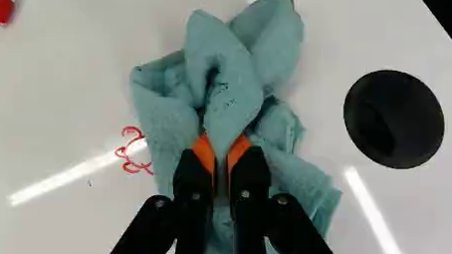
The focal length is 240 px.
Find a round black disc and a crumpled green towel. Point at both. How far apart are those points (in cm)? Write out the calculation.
Round black disc: pixel (392, 119), depth ≈ 21.5 cm
Crumpled green towel: pixel (168, 115), depth ≈ 18.3 cm
Offset across the image ≈ 19.6 cm
Depth offset = 21.5 - 18.3 = 3.2 cm
Distance = sqrt(offset across the image^2 + depth offset^2) = sqrt(19.6^2 + 3.2^2) = 19.9 cm
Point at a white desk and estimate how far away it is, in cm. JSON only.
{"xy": [75, 92], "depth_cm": 23.2}
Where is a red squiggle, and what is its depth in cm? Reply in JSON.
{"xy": [134, 166], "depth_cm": 21.5}
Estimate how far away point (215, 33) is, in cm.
17.9
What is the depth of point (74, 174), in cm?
21.5
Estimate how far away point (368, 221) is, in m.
0.198
